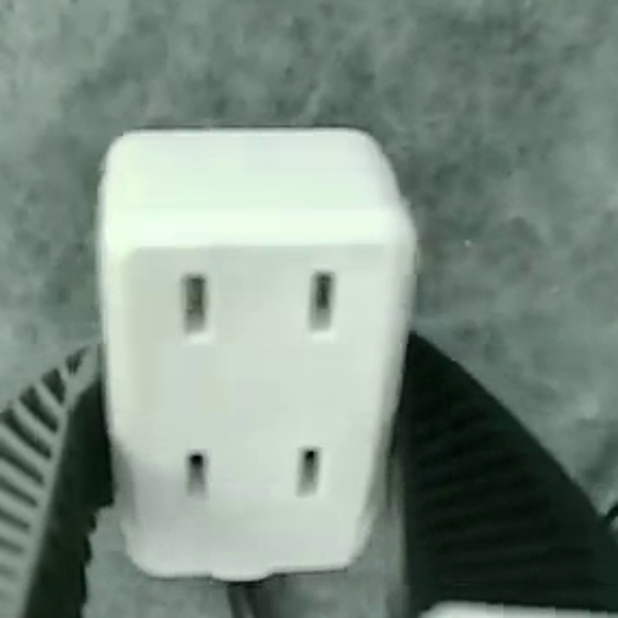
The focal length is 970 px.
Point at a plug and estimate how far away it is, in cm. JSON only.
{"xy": [256, 247], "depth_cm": 9.2}
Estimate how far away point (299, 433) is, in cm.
10.3
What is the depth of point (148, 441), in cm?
10.2
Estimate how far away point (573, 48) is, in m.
0.124
